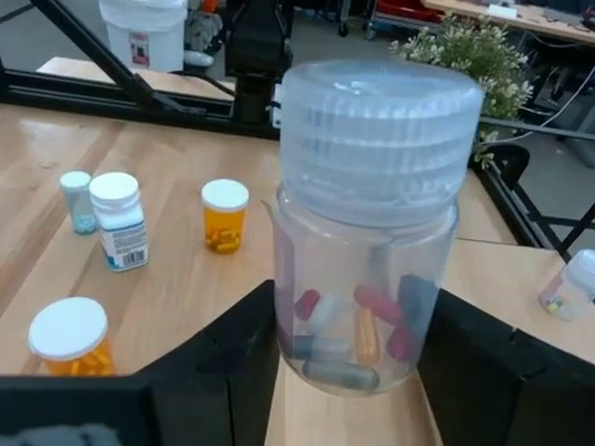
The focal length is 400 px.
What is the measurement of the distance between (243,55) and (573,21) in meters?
2.612

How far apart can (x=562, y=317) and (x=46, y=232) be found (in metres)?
0.500

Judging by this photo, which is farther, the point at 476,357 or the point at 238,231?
the point at 238,231

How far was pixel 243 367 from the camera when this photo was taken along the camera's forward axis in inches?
2.57

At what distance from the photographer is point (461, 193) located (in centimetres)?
57.6

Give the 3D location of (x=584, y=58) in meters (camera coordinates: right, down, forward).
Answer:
(1.908, -1.093, 2.612)

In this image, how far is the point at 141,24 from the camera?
1.985m

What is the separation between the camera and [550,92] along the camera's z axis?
2975mm

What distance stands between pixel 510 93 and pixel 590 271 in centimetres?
21.0

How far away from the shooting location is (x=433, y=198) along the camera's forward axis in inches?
2.52

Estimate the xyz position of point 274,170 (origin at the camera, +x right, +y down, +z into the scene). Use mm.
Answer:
(-31, -72, 547)

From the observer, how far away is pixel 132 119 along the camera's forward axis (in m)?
0.583

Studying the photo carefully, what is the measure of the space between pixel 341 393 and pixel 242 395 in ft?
0.088

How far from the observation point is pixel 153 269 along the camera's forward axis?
0.387m

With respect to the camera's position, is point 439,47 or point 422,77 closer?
point 422,77

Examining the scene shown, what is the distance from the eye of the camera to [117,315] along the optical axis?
34.4 centimetres

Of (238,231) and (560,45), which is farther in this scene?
(560,45)
